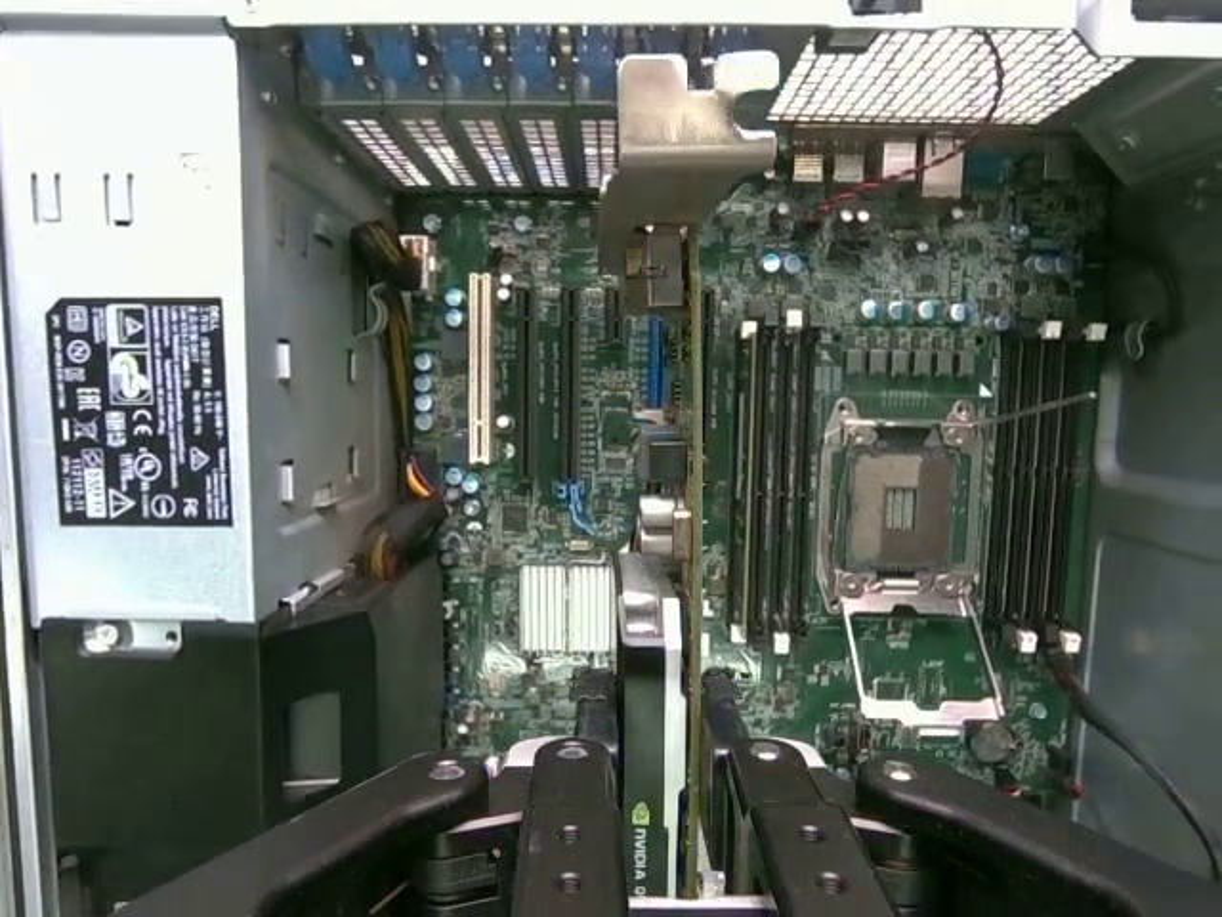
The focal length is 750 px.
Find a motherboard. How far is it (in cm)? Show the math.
Position in the image: (902, 339)
Opposite edges: (444, 468), (1087, 477)
Size in the image = sqrt((1087 - 444)^2 + (477 - 468)^2) = 643 px
Actual size ≈ 30.4 cm
Depth = focal length * actual size / size in the image = 750 * 30.4 / 643 = 35.5 cm
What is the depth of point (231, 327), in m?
0.209
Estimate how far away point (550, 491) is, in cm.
35.7
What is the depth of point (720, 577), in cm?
35.9
